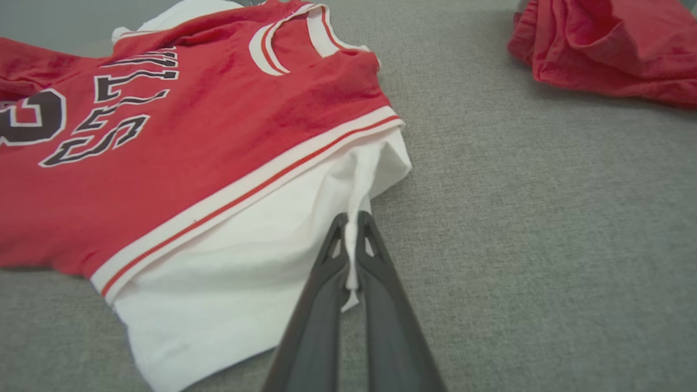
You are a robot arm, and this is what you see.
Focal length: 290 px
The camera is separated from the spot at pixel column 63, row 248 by 5.0 in.
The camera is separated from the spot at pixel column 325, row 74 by 6.3 in.
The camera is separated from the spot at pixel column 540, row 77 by 6.5 in.
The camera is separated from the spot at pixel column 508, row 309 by 4.4 in.
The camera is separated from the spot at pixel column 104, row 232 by 5.1 in.
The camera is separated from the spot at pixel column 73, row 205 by 5.6 in.
